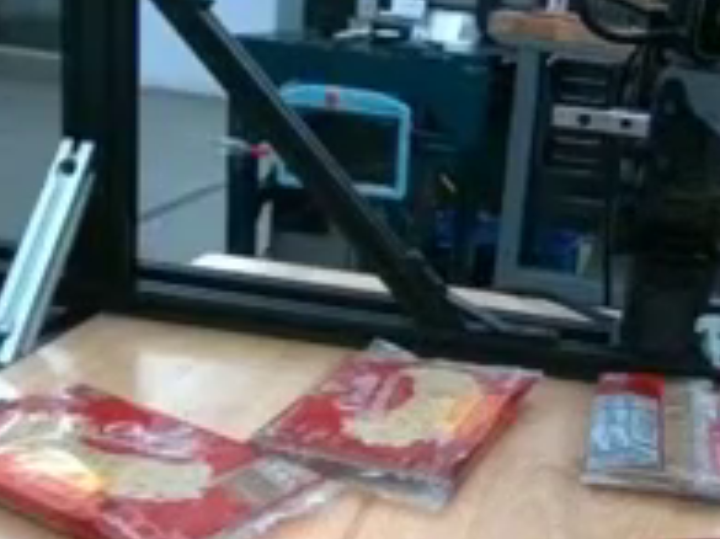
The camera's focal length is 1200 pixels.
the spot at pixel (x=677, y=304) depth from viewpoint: 28.3 inches
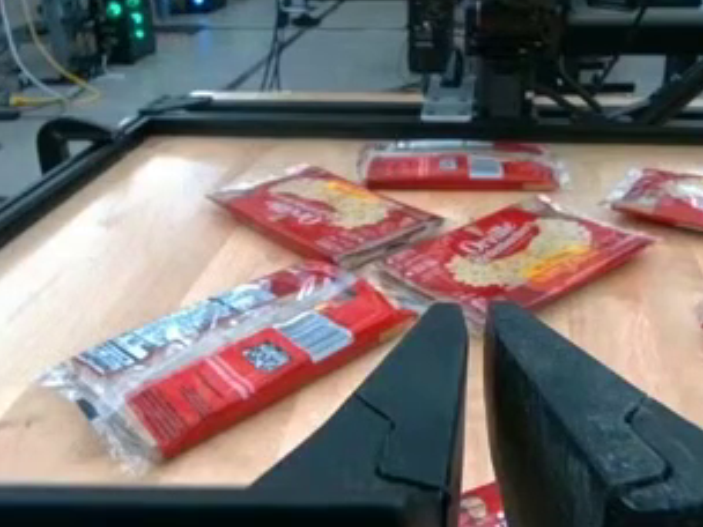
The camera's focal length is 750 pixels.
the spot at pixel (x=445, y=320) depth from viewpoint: 3.9 inches
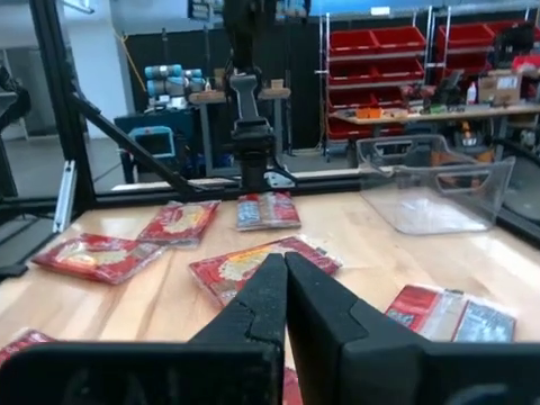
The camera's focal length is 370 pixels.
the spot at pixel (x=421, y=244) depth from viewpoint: 20.5 inches
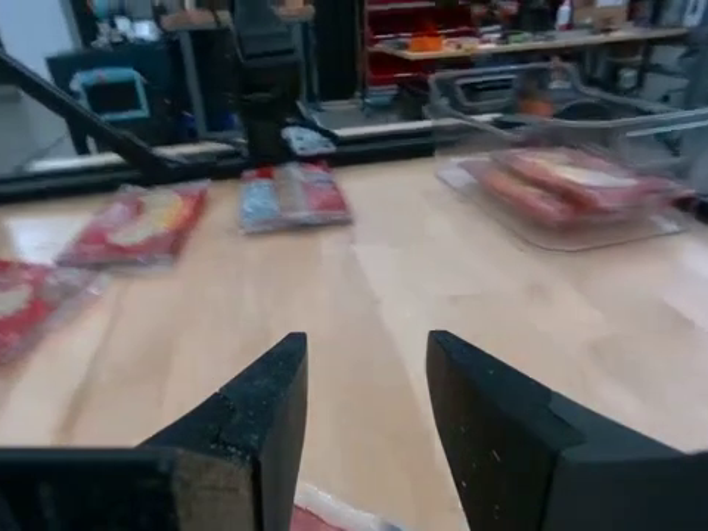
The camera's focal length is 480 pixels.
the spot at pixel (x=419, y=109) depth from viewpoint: 109.6 inches
